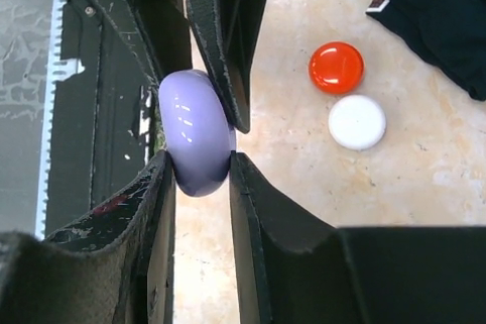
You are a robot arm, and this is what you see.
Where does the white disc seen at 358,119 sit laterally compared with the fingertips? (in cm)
Right by 13 cm
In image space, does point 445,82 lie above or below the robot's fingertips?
Above
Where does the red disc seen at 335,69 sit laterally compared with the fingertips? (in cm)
Right by 11 cm
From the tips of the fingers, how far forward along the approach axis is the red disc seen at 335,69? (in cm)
17 cm
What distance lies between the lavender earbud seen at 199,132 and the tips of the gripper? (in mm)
22 mm
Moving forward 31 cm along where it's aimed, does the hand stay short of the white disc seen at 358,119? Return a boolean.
False
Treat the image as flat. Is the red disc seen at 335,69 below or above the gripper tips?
Above
